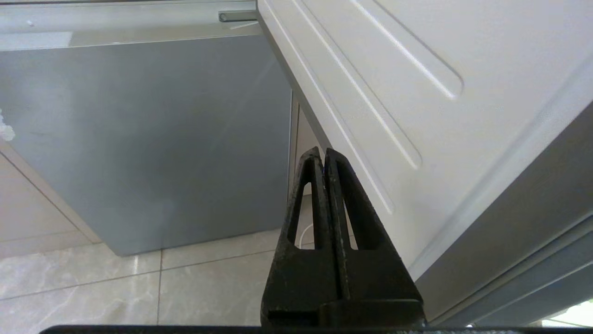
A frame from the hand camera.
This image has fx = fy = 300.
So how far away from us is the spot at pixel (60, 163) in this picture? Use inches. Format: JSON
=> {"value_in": 26.9}
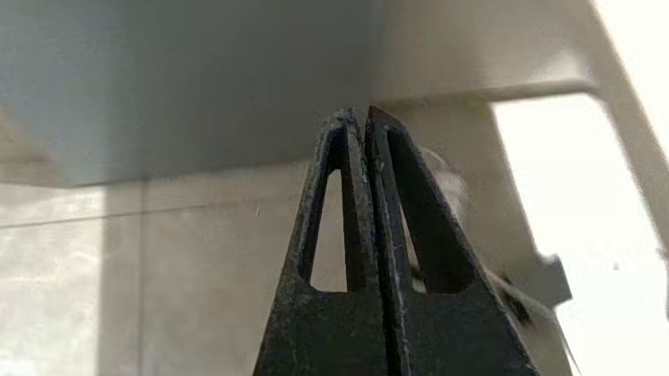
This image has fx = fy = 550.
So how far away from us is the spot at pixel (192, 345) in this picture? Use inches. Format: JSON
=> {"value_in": 41.6}
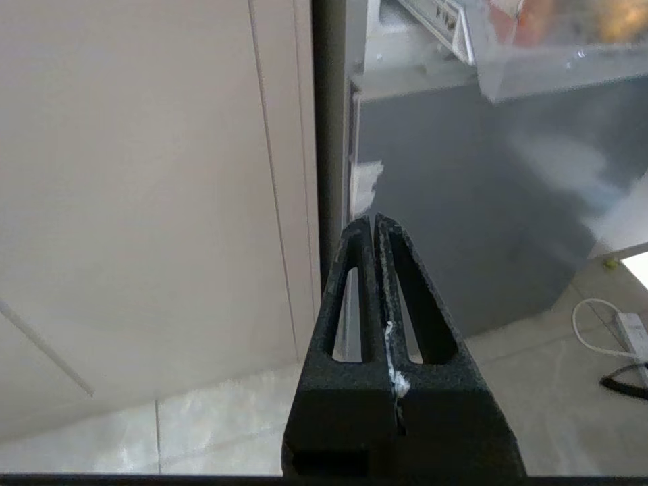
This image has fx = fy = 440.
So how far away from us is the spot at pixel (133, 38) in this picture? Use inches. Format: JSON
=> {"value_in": 18.2}
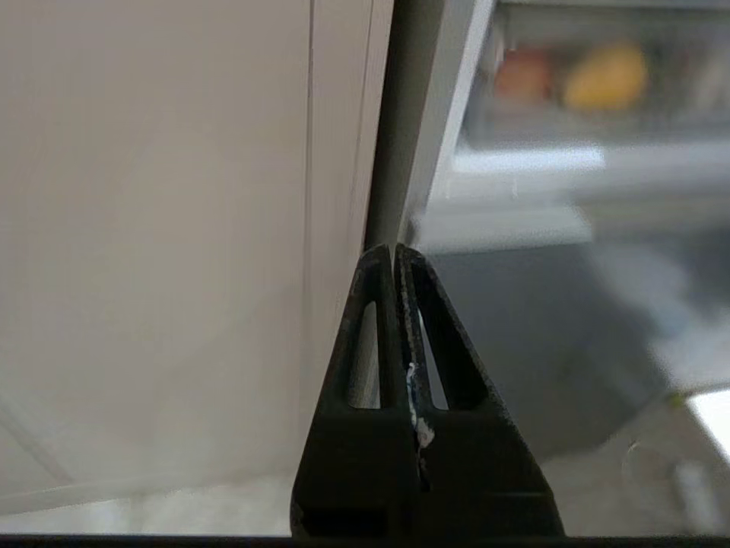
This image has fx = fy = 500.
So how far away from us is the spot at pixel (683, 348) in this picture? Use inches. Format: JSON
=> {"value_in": 32.9}
